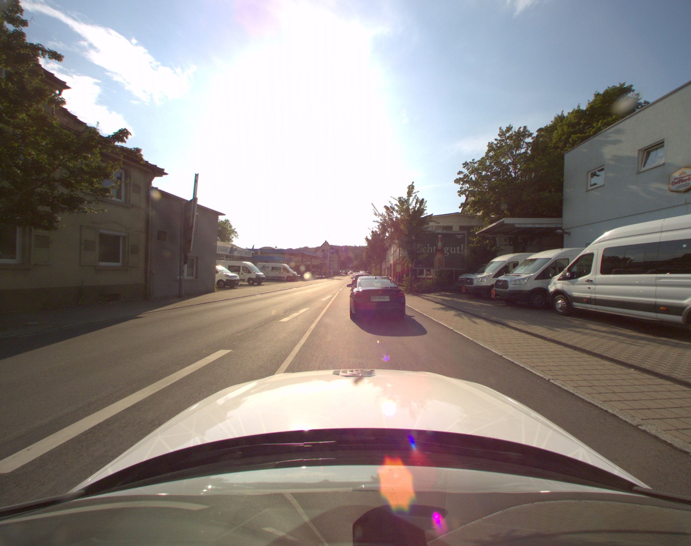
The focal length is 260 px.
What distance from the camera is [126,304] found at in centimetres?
1123

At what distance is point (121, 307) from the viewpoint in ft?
34.1

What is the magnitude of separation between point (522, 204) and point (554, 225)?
2.46m

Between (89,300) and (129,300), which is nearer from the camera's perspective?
(89,300)

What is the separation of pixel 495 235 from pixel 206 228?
20.1 metres

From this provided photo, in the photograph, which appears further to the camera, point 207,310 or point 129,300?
point 129,300

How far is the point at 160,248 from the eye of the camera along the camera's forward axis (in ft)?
45.2

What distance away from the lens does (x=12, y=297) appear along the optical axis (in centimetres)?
841

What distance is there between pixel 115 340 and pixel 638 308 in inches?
484

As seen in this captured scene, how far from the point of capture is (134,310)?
10017 millimetres

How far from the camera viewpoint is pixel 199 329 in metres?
6.94

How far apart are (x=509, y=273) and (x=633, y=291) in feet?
15.8

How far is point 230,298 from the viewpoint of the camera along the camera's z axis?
49.2ft

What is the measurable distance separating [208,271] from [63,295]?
802 cm

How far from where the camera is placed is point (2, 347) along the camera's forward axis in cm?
527

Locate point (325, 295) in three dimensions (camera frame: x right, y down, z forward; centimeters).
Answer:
(-165, 157, 1719)

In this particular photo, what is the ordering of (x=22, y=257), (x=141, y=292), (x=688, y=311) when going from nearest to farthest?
1. (x=688, y=311)
2. (x=22, y=257)
3. (x=141, y=292)

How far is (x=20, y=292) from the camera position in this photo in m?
8.59

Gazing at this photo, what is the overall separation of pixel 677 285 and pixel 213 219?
20.9m

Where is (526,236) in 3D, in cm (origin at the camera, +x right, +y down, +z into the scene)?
(1255, -246, 1841)

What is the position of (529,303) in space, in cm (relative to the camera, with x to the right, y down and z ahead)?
(700, 123, 1012)

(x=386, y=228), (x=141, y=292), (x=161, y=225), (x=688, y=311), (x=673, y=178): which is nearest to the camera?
(x=688, y=311)

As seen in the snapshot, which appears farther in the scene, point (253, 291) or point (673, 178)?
point (253, 291)
